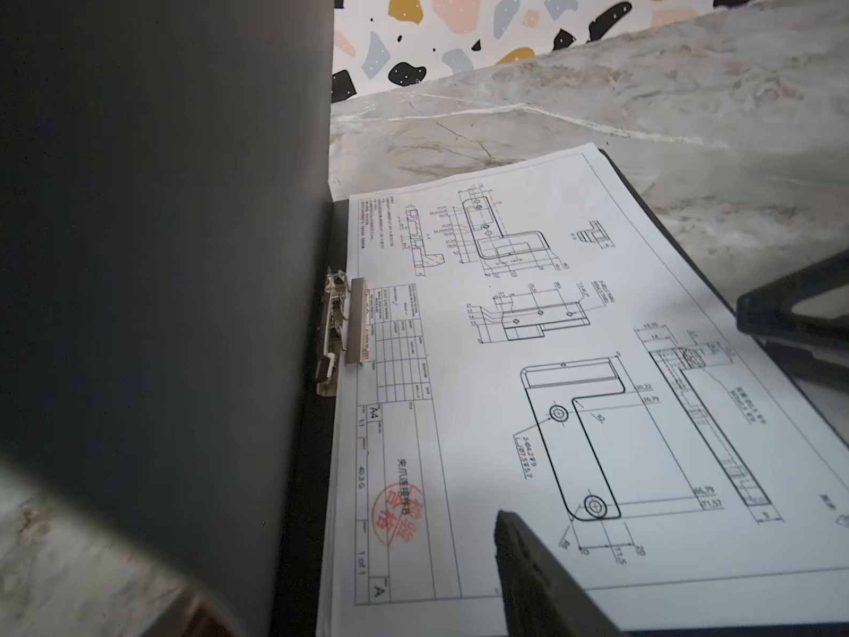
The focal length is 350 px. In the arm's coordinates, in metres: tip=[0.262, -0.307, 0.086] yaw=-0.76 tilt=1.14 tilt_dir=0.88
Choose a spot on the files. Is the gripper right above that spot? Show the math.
Files: pixel (571, 386)
Where the gripper would land: (406, 578)
Gap right in the picture ≈ 0.091 m
Gap up in the picture ≈ 0.077 m
Picture right, in the arm's axes = (cos(yaw), sin(yaw)) = (cos(-0.76), sin(-0.76)) = (0.725, -0.689)
Picture up, in the arm's axes = (-sin(yaw), cos(yaw)) = (0.689, 0.725)
Move = gap right × picture right + gap up × picture up = 0.091 × (0.725, -0.689) + 0.077 × (0.689, 0.725) = (0.119, -0.007) m
New position = tip + move = (0.262, -0.307) + (0.119, -0.007) = (0.381, -0.314) m
Distance to move = √(0.119² + (-0.007)²) = 0.119 m
Lined up (within 0.02 m)? 0.119 ≥ 0.02, so no
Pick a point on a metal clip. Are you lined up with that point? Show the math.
Metal clip: pixel (345, 325)
Where the gripper would land: (406, 578)
Gap right in the picture ≈ -0.035 m
Gap up in the picture ≈ 0.132 m
Picture right, in the arm's axes = (cos(yaw), sin(yaw)) = (cos(-0.76), sin(-0.76)) = (0.725, -0.689)
Picture up, in the arm's axes = (-sin(yaw), cos(yaw)) = (0.689, 0.725)
Move = gap right × picture right + gap up × picture up = -0.035 × (0.725, -0.689) + 0.132 × (0.689, 0.725) = (0.066, 0.120) m
New position = tip + move = (0.262, -0.307) + (0.066, 0.120) = (0.328, -0.187) m
Distance to move = √(0.066² + 0.120²) = 0.137 m
Lined up (within 0.02 m)? 0.137 ≥ 0.02, so no
